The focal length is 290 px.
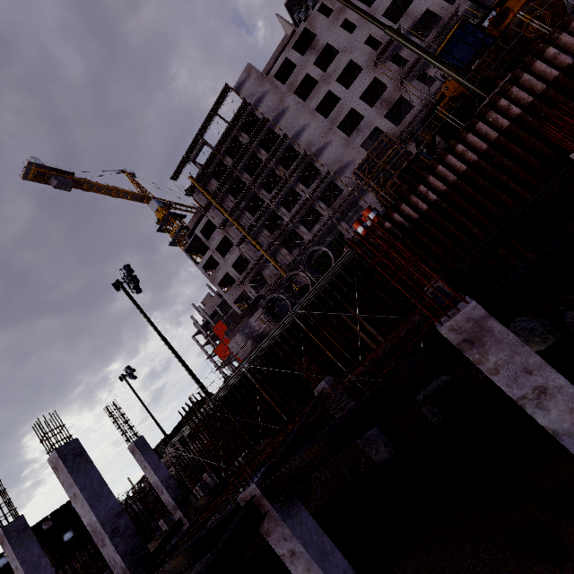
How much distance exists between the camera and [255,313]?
19.8 metres

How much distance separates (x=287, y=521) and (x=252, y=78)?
160 ft

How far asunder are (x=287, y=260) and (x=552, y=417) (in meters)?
35.7

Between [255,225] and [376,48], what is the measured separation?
92.9 feet

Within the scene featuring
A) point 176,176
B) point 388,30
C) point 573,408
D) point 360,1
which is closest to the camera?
point 573,408

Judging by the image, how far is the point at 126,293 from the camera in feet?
68.4

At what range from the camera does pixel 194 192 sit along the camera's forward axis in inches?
1795

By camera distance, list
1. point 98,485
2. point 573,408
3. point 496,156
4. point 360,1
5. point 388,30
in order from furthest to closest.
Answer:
point 360,1 > point 388,30 > point 496,156 > point 98,485 > point 573,408

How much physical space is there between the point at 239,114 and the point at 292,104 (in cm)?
784

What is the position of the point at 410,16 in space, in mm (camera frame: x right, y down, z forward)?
(13911, -30503, 32375)

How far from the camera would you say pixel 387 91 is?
111 ft

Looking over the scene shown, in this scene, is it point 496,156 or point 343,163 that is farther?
point 343,163

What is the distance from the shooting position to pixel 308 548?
17.0 ft

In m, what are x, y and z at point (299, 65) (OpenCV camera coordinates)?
(1.59, -29.15, 37.69)

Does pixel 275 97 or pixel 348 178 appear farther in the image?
pixel 275 97

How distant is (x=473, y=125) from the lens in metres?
11.5

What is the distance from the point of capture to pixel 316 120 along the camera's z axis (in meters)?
37.4

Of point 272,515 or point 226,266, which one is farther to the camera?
point 226,266

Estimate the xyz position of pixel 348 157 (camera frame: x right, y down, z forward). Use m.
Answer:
(7.77, -16.38, 36.28)

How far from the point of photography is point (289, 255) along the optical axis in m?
40.5

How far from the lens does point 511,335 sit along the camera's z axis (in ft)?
12.1

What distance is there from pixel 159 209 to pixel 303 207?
39887 mm

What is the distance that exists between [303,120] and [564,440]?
42.0 metres
